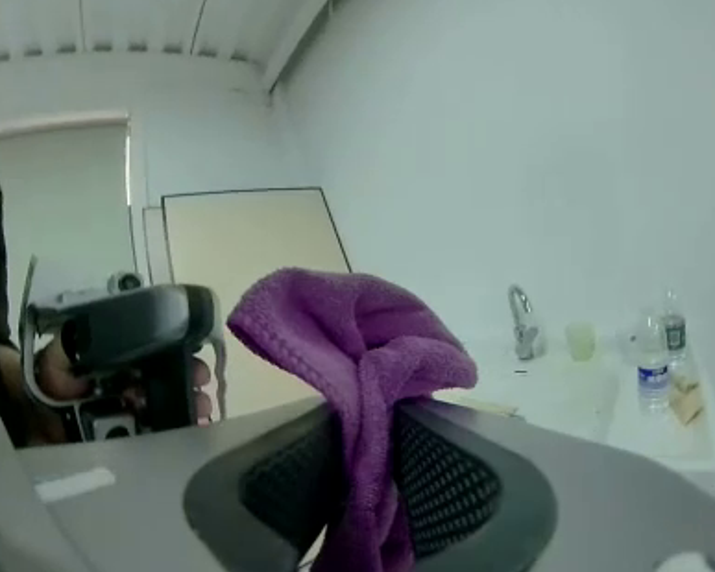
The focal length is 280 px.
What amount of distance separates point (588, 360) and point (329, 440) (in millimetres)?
889

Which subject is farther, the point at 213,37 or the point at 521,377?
the point at 213,37

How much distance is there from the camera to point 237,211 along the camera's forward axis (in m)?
1.357

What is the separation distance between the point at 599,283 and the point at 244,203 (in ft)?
5.093

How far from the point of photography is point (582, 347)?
65.0 cm

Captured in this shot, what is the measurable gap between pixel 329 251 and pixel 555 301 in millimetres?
1136

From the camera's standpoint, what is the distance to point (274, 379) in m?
1.211

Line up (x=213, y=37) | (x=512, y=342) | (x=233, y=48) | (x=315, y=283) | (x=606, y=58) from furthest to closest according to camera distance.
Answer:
1. (x=233, y=48)
2. (x=213, y=37)
3. (x=512, y=342)
4. (x=606, y=58)
5. (x=315, y=283)

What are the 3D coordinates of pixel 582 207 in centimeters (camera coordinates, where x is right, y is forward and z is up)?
(64.0, 62.8, 21.5)

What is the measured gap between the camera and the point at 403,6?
866 mm

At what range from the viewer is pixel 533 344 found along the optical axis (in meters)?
0.812

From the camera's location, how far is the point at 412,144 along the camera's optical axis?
103.9cm

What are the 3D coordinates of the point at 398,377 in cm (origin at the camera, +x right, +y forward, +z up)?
(1.4, 9.9, -3.4)

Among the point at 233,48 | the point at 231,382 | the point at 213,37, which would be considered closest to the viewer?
the point at 231,382

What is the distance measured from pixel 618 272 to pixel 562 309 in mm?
206

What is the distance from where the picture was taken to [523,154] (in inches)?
28.42

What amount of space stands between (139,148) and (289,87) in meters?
1.073

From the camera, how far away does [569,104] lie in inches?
22.26

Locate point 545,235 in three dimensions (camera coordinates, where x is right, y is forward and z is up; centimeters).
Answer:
(57.8, 73.5, 14.9)

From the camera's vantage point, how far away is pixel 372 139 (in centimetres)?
120.7

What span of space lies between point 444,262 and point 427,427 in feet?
3.416

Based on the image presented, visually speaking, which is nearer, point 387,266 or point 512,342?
point 512,342
